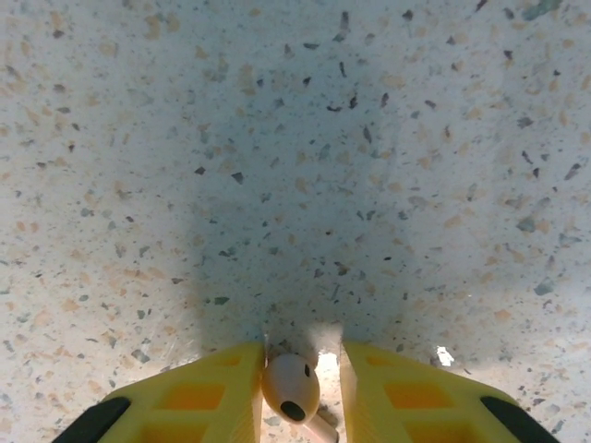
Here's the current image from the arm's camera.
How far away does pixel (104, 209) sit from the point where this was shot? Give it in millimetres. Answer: ~84 millimetres
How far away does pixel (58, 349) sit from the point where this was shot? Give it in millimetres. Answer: ~95 millimetres
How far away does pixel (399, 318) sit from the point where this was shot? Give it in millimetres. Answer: ~89 millimetres
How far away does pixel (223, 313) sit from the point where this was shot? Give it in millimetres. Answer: ~91 millimetres
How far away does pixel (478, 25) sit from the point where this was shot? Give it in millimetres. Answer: ~70 millimetres
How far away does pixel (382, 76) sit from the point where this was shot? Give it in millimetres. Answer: ~73 millimetres
